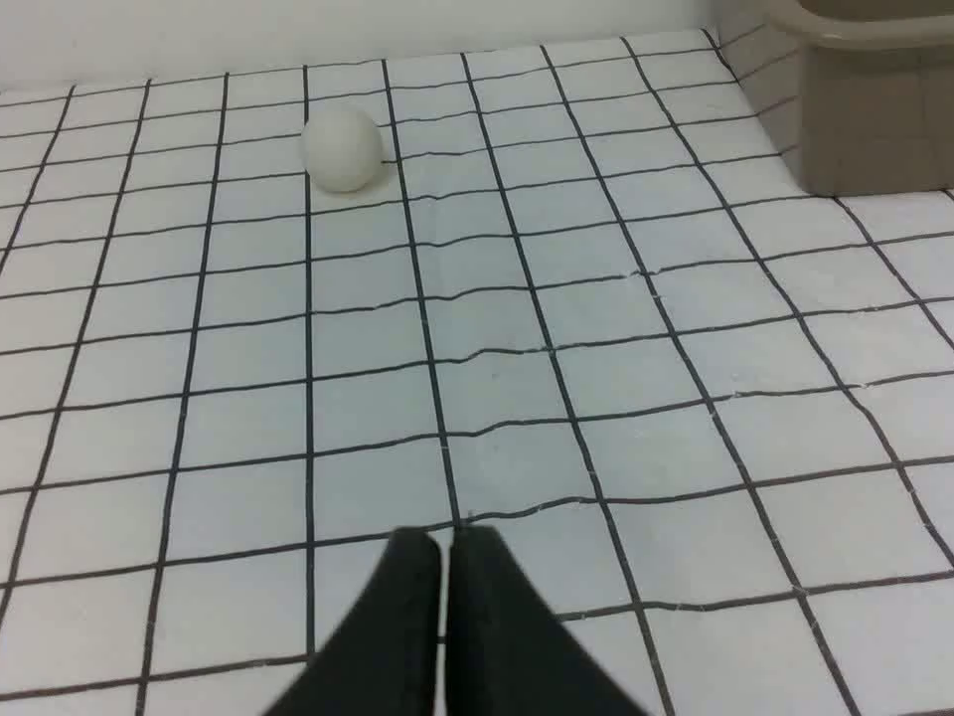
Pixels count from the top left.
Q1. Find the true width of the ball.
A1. 41 mm

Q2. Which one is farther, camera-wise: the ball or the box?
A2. the ball

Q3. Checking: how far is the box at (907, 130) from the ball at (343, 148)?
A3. 240 mm

